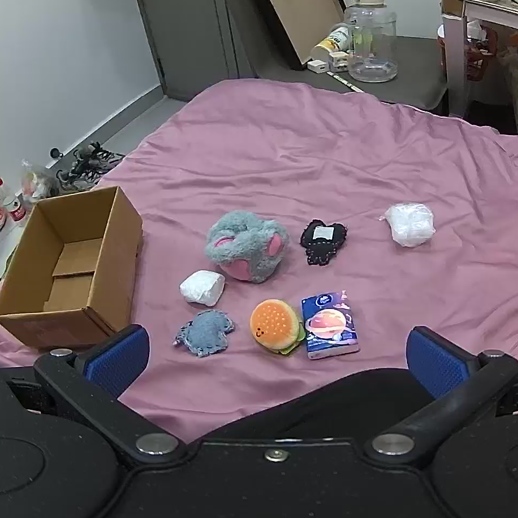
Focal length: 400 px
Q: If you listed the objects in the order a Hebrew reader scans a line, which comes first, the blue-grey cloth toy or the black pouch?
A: the black pouch
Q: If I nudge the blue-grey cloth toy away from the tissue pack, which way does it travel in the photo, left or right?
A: left
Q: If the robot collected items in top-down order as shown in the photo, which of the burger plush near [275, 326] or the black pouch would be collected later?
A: the burger plush
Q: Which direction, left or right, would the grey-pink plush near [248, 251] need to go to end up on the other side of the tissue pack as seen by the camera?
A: right
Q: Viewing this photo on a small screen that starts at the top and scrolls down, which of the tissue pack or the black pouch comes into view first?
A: the black pouch
